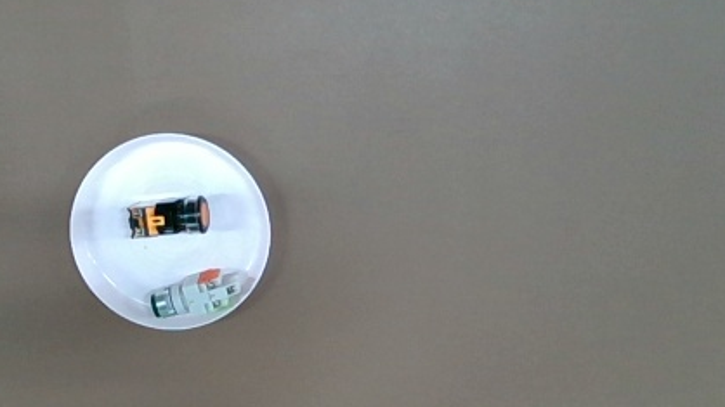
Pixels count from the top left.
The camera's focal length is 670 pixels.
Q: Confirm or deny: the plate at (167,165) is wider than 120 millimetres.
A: Yes.
